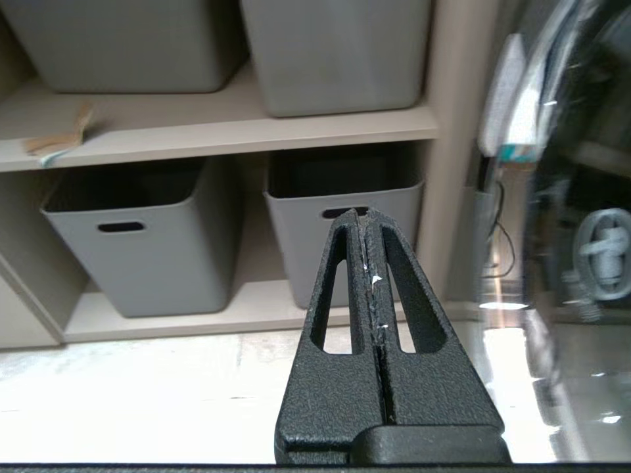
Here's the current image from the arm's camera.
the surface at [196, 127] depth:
0.64 m
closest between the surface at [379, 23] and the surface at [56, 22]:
the surface at [379, 23]
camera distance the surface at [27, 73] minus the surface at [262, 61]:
0.25 m
